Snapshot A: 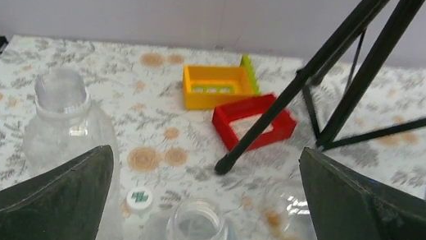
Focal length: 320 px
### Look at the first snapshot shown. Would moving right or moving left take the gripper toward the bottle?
Left

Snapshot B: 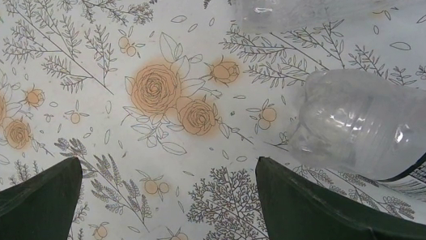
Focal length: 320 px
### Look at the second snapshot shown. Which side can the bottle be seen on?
Right

